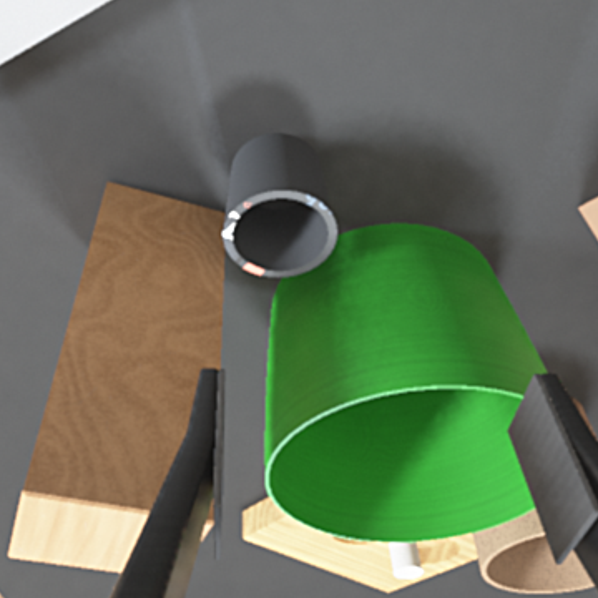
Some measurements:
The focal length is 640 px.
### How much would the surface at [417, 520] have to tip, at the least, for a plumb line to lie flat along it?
1°

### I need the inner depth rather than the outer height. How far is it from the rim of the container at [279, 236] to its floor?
35 millimeters

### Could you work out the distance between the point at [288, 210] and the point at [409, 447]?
140 millimeters

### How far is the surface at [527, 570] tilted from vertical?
1°

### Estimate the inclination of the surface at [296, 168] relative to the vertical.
3°

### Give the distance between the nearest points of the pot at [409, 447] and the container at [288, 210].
20 millimeters

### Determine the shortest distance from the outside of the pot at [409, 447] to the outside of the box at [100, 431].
31 millimeters

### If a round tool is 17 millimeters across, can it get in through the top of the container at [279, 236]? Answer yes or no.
yes

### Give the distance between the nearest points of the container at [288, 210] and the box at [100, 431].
9 millimeters

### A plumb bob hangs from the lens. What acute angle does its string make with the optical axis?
47°

